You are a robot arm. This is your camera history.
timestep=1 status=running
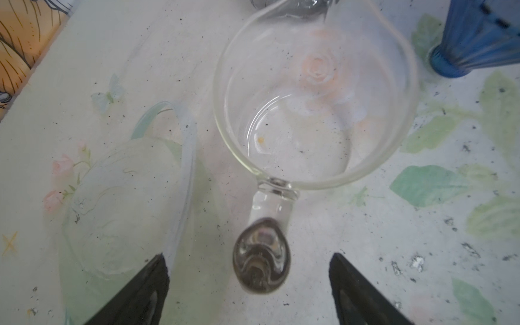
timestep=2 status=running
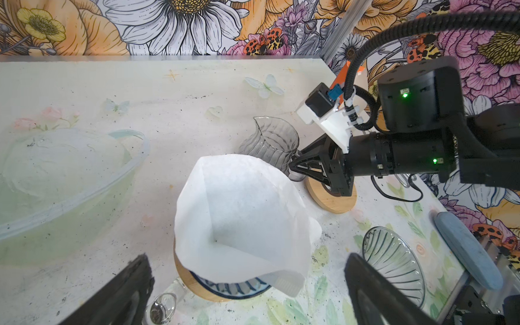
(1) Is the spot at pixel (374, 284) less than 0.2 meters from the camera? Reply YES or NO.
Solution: YES.
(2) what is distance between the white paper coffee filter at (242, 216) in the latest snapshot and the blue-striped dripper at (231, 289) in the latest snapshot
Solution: 0.07 meters.
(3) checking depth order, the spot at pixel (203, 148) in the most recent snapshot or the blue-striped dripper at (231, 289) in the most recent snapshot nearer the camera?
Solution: The blue-striped dripper at (231, 289) in the most recent snapshot.
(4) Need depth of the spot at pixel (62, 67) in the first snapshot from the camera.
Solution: 0.24 meters.
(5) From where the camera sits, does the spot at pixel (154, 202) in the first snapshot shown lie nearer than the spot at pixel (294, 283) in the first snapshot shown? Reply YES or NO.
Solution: NO.
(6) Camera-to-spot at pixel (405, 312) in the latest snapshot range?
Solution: 0.07 meters.
